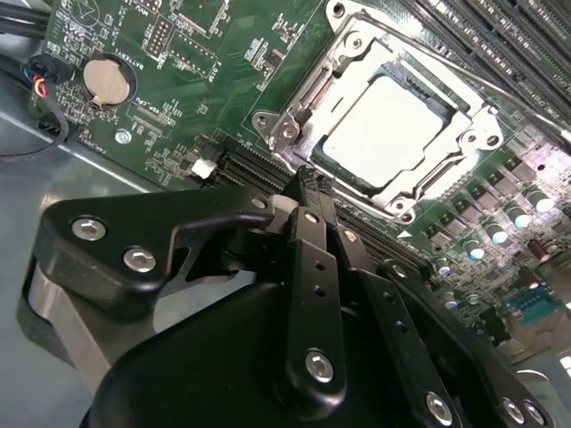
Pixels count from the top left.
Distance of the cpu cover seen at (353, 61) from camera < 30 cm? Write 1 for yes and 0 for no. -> 1
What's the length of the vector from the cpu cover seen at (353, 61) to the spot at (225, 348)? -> 12.3 cm
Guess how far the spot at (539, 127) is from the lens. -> 16.0 cm
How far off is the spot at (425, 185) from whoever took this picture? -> 17.7 cm
